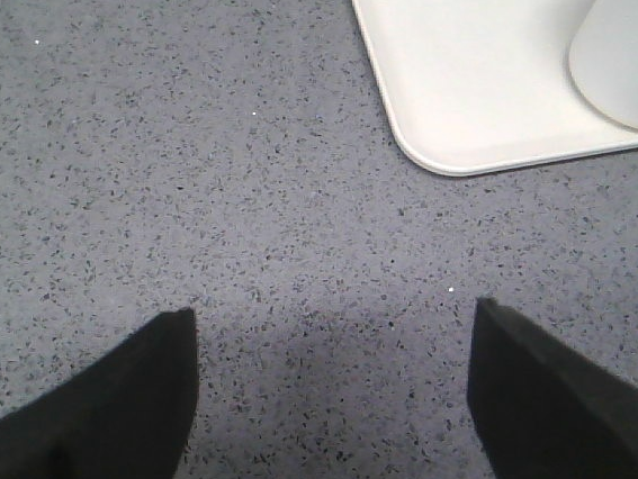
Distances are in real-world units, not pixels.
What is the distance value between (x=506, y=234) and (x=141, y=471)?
0.233 meters

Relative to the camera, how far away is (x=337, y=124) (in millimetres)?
305

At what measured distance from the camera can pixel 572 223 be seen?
28.7cm

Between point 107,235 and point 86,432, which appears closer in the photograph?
point 86,432

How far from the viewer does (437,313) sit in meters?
0.264

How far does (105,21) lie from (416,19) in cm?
18.8

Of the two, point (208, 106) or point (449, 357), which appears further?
point (208, 106)

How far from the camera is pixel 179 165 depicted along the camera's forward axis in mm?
290

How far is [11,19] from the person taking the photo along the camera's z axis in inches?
12.76

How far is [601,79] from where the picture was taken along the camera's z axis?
29.6 centimetres

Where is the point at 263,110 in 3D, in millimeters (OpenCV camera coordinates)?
(-31, -72, 307)

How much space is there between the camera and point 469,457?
0.784 ft

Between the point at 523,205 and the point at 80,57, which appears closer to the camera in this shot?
the point at 523,205

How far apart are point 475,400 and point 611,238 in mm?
211

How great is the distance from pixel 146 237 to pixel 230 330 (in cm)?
6.3

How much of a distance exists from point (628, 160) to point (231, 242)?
22.4 cm

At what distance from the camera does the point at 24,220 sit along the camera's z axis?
273mm

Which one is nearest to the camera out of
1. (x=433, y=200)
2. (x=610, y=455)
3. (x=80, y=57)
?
(x=610, y=455)

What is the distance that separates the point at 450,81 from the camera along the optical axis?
321 mm

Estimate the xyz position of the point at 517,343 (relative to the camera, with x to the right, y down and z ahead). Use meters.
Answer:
(0.034, 0.018, 0.096)

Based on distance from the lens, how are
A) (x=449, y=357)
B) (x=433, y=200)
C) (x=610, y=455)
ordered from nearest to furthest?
(x=610, y=455), (x=449, y=357), (x=433, y=200)

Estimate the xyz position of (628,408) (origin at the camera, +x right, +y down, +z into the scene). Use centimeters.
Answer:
(4.2, 2.3, 7.4)

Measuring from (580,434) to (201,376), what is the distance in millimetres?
194
